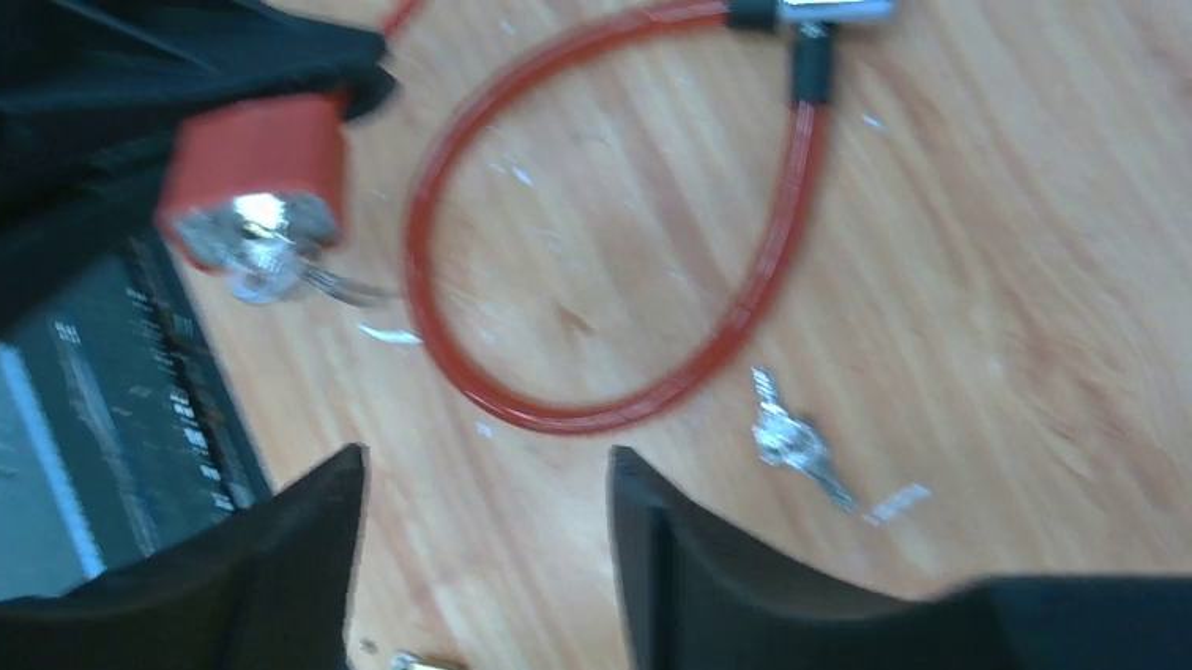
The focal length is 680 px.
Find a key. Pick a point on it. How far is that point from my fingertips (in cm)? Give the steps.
Where the fingertips would meet: pixel (489, 463), depth ≈ 14.9 cm
Key: pixel (790, 442), depth ≈ 29.0 cm
Forward = object depth - fingertip depth = 29.0 - 14.9 = 14.1 cm
Right of the fingertips ≈ 12.3 cm
Down from the fingertips ≈ 1.0 cm
Straight-line distance = √(forward² + right² + down²) = √(14.1² + 12.3² + 1.0²) = 18.7 cm
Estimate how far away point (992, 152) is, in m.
0.260
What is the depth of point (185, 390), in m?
0.417
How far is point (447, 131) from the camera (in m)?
0.331
